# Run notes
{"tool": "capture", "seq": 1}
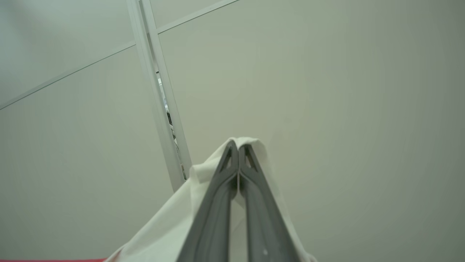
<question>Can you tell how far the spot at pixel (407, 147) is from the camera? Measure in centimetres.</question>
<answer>45cm</answer>
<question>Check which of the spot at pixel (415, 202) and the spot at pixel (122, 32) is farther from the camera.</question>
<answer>the spot at pixel (122, 32)</answer>
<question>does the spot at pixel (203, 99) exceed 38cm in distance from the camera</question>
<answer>yes</answer>
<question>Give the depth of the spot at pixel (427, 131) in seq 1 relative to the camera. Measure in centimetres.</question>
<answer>44cm</answer>
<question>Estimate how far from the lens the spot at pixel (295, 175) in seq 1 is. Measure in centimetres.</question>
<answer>49cm</answer>
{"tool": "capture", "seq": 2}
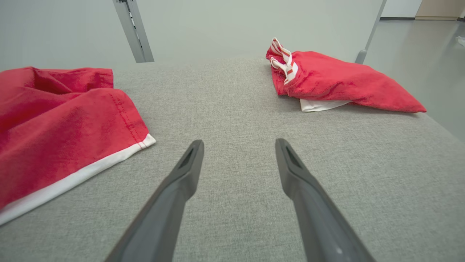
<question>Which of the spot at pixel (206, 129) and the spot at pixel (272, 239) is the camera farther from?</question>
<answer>the spot at pixel (206, 129)</answer>
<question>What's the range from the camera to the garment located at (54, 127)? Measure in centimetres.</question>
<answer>16cm</answer>
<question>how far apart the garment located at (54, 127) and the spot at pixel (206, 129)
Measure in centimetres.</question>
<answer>15cm</answer>
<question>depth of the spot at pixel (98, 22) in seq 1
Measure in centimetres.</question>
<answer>61cm</answer>
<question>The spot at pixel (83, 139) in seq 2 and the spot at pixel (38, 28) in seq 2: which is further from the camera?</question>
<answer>the spot at pixel (38, 28) in seq 2</answer>
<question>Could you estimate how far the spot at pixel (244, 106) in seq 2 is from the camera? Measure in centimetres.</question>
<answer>25cm</answer>
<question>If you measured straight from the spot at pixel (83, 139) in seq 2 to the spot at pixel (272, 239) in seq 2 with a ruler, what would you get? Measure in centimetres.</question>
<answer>20cm</answer>
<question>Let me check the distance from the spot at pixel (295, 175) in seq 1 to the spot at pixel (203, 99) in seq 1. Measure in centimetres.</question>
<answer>35cm</answer>
